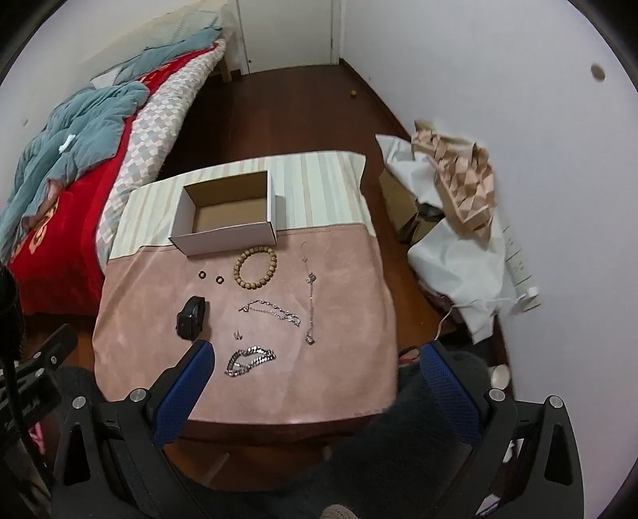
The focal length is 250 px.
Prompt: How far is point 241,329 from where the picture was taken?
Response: Around 37.3 cm.

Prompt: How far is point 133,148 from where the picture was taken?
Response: Around 55.7 cm.

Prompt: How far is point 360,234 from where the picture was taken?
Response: Around 44.1 cm.

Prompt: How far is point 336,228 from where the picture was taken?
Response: Around 44.6 cm.

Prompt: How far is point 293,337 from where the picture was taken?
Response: Around 36.9 cm.

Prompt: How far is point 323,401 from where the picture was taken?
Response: Around 32.9 cm.

